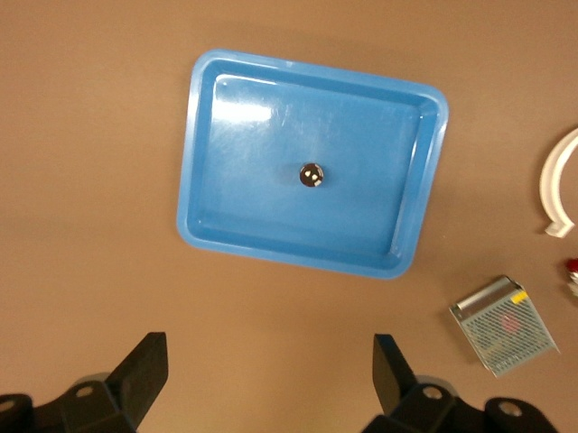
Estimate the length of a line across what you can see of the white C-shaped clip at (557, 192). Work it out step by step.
Actual span ≈ 13.3 cm
Edge pixels: (555, 236), (560, 141)
Span in pixels = √((560 − 555)² + (236 − 141)²) = 95 px
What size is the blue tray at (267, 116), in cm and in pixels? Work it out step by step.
Actual span ≈ 33.1 cm
Edge pixels: (185, 144), (429, 185)
Span in pixels = √((429 − 185)² + (185 − 144)²) = 247 px
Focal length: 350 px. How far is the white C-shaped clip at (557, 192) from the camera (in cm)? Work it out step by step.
Depth = focal length × actual span ÷ span in pixels = 350 × 13.3 ÷ 95 = 49.0 cm
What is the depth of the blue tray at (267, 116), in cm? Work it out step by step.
Depth = focal length × actual span ÷ span in pixels = 350 × 33.1 ÷ 247 = 46.9 cm
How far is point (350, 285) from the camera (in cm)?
53.3
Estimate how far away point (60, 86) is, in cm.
47.6
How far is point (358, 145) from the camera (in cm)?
48.7
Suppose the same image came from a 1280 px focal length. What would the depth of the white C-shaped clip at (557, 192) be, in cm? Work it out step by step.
Depth = focal length × actual span ÷ span in pixels = 1280 × 13.3 ÷ 95 = 179.2 cm
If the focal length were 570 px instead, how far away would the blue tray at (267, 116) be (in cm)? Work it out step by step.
Depth = focal length × actual span ÷ span in pixels = 570 × 33.1 ÷ 247 = 76.4 cm
